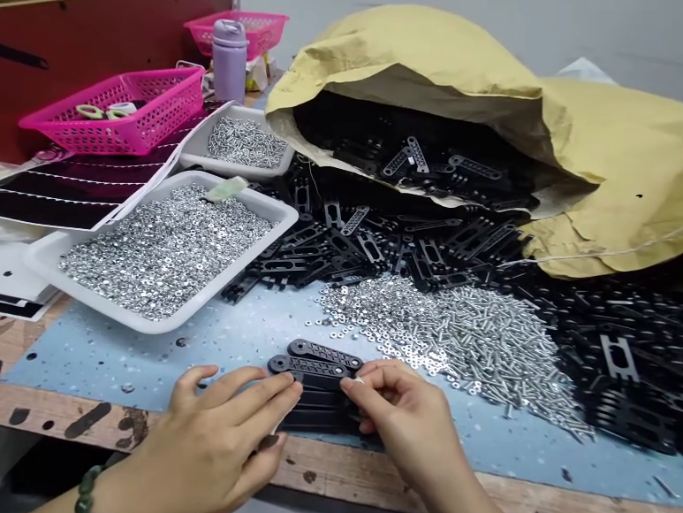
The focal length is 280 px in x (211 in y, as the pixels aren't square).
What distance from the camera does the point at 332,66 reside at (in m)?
0.35

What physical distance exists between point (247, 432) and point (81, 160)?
1.658 ft

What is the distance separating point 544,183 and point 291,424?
55.3 centimetres

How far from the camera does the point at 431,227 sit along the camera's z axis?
44.4 centimetres

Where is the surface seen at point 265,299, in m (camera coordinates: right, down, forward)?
(-0.091, 0.067, 0.317)

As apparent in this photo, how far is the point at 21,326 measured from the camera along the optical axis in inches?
8.22

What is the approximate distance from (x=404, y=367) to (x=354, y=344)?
0.06 metres

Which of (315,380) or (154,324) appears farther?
(315,380)

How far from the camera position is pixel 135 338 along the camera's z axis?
9.42 inches

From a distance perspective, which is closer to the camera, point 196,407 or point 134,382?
point 196,407

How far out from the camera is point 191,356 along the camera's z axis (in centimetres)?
24.7

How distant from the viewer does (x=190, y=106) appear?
41.6 cm

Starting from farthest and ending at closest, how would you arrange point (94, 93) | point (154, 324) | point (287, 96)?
1. point (94, 93)
2. point (287, 96)
3. point (154, 324)

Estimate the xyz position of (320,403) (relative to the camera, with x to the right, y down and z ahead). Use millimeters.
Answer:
(-21, 180, 258)

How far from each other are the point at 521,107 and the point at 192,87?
471mm

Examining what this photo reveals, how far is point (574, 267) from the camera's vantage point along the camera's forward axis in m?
0.41

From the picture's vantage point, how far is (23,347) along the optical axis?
0.655 ft

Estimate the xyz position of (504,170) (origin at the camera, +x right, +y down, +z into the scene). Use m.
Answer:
(0.234, -0.171, 0.481)

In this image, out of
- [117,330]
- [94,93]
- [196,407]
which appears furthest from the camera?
[94,93]

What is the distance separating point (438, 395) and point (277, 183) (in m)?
0.35

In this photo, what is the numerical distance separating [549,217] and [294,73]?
42.6 centimetres

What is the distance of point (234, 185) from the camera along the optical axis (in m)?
0.32

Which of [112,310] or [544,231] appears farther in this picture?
[544,231]
